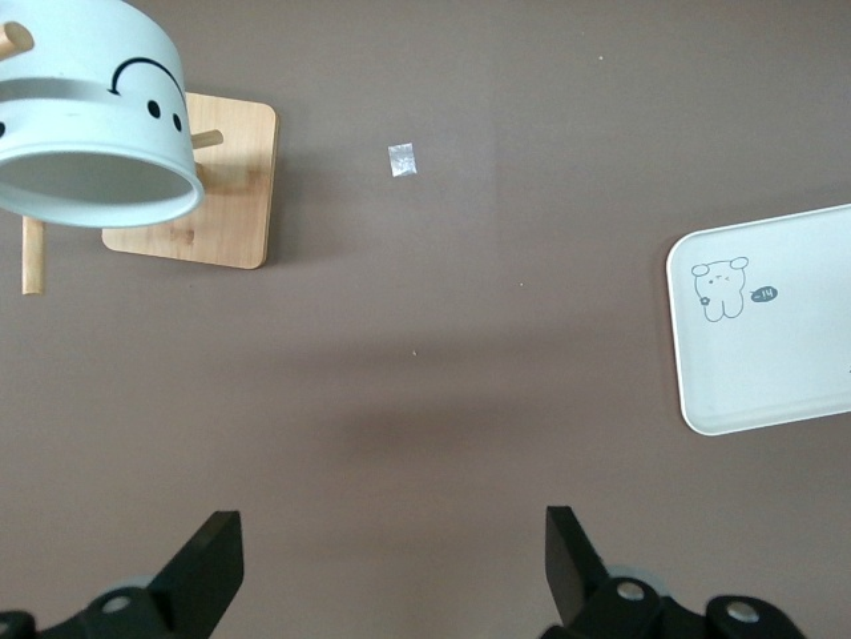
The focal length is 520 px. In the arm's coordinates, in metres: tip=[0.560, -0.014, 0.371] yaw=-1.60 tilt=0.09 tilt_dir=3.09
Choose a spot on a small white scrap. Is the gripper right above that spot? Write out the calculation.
Small white scrap: pixel (402, 159)
Where the gripper would land: (420, 322)
Gap right in the image ≈ -0.014 m
Gap up in the image ≈ 0.164 m
Image right, in the arm's axes = (cos(yaw), sin(yaw)) = (cos(-1.60), sin(-1.60)) = (-0.029, -1.000)
Image up, in the arm's axes = (-sin(yaw), cos(yaw)) = (1.000, -0.029)
Move = gap right × image right + gap up × image up = -0.014 × (-0.029, -1.000) + 0.164 × (1.000, -0.029) = (0.164, 0.009) m
New position = tip + move = (0.560, -0.014) + (0.164, 0.009) = (0.724, -0.005) m
Distance to move = √(0.164² + 0.009²) = 0.164 m
Lined up (within 0.02 m)? 0.164 ≥ 0.02, so no
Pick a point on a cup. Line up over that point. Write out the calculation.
Cup: pixel (95, 120)
Where the gripper would land: (420, 322)
Gap right in the image ≈ -0.134 m
Gap up in the image ≈ 0.142 m
Image right, in the arm's axes = (cos(yaw), sin(yaw)) = (cos(-1.60), sin(-1.60)) = (-0.029, -1.000)
Image up, in the arm's axes = (-sin(yaw), cos(yaw)) = (1.000, -0.029)
Move = gap right × image right + gap up × image up = -0.134 × (-0.029, -1.000) + 0.142 × (1.000, -0.029) = (0.146, 0.130) m
New position = tip + move = (0.560, -0.014) + (0.146, 0.130) = (0.706, 0.116) m
Distance to move = √(0.146² + 0.130²) = 0.195 m
Lined up before moving (within 0.02 m)? 0.195 ≥ 0.02, so no
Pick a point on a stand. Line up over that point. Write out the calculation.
Stand: pixel (242, 200)
Where the gripper would land: (420, 322)
Gap right in the image ≈ -0.171 m
Gap up in the image ≈ 0.126 m
Image right, in the arm's axes = (cos(yaw), sin(yaw)) = (cos(-1.60), sin(-1.60)) = (-0.029, -1.000)
Image up, in the arm's axes = (-sin(yaw), cos(yaw)) = (1.000, -0.029)
Move = gap right × image right + gap up × image up = -0.171 × (-0.029, -1.000) + 0.126 × (1.000, -0.029) = (0.131, 0.167) m
New position = tip + move = (0.560, -0.014) + (0.131, 0.167) = (0.691, 0.153) m
Distance to move = √(0.131² + 0.167²) = 0.212 m
Lined up before moving (within 0.02 m)? 0.212 ≥ 0.02, so no
